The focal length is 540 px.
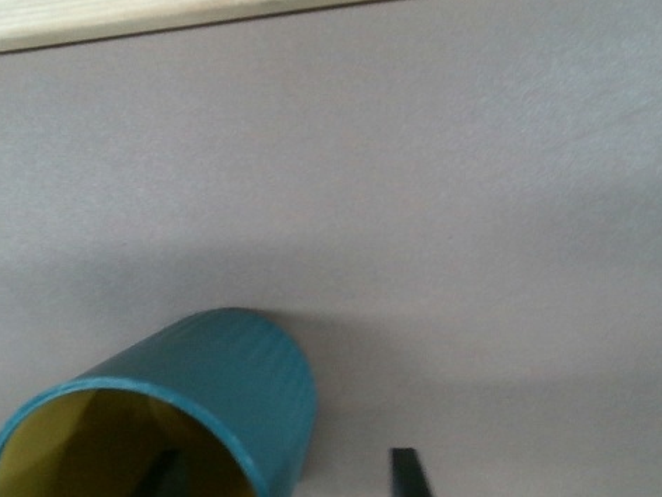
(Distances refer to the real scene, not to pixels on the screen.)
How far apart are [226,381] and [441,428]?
0.11 meters

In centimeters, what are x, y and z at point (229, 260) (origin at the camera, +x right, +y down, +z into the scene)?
(-4.0, 0.5, 21.6)

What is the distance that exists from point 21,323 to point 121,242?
0.06m

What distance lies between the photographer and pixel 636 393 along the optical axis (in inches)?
8.18

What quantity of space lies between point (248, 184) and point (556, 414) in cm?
15.1

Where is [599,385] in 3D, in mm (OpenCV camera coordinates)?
(104, 53, 209)

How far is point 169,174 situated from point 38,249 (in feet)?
0.21

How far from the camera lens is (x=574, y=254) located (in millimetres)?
206

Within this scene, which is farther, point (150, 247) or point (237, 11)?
point (150, 247)

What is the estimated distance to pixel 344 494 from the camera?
223mm

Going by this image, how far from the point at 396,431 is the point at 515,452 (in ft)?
0.16

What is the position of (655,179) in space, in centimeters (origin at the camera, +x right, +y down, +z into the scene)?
(11.9, -2.5, 20.0)

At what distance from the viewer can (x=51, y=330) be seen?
22.6 cm

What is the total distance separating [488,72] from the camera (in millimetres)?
203

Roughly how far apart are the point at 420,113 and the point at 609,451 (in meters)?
0.15

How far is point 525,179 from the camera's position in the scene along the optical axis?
0.20 m

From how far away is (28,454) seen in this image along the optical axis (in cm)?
15.6

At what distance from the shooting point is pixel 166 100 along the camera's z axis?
8.37 inches

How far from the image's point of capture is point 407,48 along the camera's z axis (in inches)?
8.06
